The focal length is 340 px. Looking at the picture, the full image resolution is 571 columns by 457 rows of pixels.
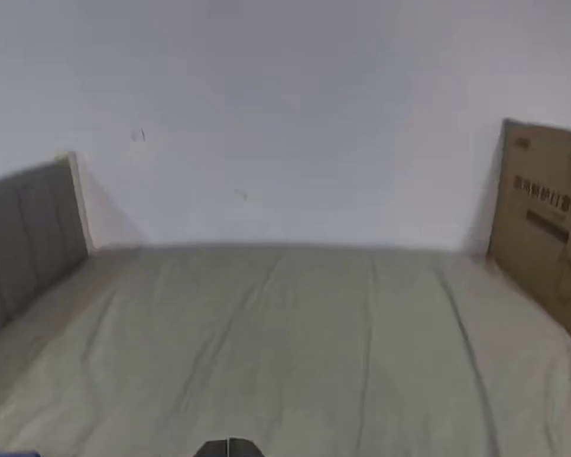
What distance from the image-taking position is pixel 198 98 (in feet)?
3.327

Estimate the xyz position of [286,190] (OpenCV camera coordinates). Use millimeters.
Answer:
(5, -124, 1107)

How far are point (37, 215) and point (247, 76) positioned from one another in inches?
29.75

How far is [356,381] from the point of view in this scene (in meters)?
0.506

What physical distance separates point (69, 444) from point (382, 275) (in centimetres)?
83.5

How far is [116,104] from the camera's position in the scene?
1005 millimetres

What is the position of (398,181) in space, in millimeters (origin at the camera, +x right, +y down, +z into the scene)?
(374, -164, 1098)

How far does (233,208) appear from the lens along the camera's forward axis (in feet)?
3.689

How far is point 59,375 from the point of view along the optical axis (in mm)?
467

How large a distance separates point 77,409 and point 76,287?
0.511m

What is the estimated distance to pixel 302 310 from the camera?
0.721m

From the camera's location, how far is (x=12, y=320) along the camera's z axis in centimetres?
63.2

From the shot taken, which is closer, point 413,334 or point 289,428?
point 289,428

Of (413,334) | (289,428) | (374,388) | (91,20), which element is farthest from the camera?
(91,20)

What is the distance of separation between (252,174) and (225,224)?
0.197 meters

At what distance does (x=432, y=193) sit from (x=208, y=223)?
2.548 ft

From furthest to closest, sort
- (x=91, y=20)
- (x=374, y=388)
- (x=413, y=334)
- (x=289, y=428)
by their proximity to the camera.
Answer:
(x=91, y=20), (x=413, y=334), (x=374, y=388), (x=289, y=428)

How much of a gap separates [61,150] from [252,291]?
89.0cm

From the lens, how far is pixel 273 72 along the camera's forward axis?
0.995 metres

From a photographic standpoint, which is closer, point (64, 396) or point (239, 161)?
point (64, 396)

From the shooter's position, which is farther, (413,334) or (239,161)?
(239,161)

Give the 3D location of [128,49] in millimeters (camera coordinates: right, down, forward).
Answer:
(-475, -619, 951)

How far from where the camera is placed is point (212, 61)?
978 millimetres
